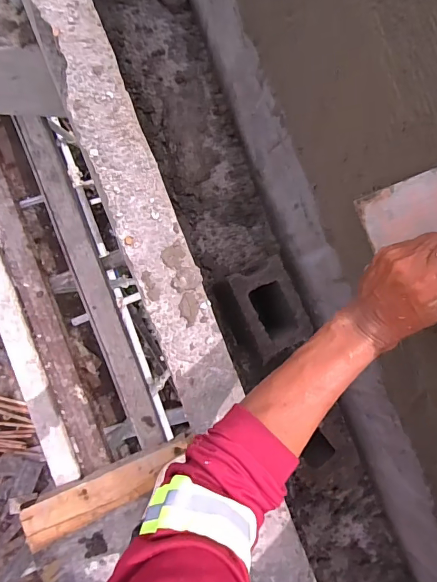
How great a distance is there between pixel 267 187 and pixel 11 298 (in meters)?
0.856

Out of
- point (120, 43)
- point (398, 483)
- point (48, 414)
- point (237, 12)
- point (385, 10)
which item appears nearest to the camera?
point (385, 10)

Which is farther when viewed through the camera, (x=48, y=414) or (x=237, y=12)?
(x=48, y=414)

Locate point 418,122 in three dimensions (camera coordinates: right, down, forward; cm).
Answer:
(19.7, -16.6, 40.4)

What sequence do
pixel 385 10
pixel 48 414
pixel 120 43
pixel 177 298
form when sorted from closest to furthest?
pixel 385 10 < pixel 177 298 < pixel 120 43 < pixel 48 414

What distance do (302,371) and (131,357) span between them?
0.926 meters

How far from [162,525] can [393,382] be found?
1.413 feet

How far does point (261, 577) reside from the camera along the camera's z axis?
586 millimetres

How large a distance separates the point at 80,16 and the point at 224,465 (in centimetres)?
62.4

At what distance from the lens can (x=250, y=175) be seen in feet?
2.902

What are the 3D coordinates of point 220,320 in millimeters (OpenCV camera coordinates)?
(5, 65, 896)

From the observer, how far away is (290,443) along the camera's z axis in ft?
1.303

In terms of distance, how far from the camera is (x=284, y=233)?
2.701 feet

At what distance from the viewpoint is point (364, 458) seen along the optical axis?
34.44 inches

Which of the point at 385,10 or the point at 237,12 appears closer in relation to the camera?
the point at 385,10

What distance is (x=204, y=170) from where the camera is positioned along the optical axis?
90.1 centimetres

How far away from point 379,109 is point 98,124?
0.372m

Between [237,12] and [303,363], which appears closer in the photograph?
[303,363]

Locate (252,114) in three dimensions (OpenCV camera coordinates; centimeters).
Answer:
(6.3, -32.1, 74.7)

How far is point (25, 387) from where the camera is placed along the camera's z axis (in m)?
1.216

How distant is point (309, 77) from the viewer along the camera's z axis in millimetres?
550

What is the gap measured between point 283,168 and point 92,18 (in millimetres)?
363

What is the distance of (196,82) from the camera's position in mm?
895
